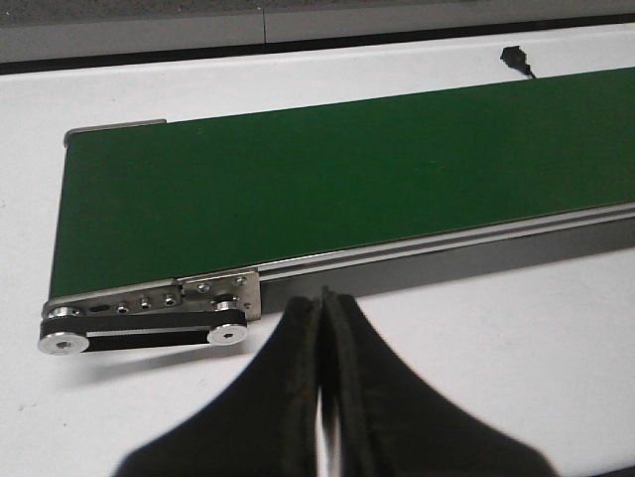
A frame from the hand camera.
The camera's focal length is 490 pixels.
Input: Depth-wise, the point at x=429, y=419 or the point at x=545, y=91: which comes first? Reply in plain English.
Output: the point at x=429, y=419
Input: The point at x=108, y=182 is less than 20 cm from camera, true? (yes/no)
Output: No
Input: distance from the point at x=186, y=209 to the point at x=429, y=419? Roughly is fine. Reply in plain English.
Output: roughly 30 cm
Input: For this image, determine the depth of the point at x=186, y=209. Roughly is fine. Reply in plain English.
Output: The point at x=186, y=209 sits about 35 cm away.
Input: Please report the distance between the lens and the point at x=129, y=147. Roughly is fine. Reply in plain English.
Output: Depth: 38 cm.
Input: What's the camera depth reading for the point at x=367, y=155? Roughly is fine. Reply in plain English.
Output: 39 cm from the camera.
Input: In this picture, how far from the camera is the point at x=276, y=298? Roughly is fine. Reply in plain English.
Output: Its depth is about 38 cm.
